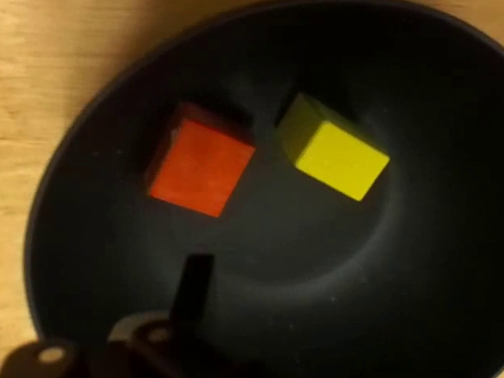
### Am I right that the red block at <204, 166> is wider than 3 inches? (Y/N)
N

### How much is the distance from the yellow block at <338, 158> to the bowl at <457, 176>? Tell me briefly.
My estimate is 2.1 inches.

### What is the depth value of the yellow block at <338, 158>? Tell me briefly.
7.6 inches, roughly.

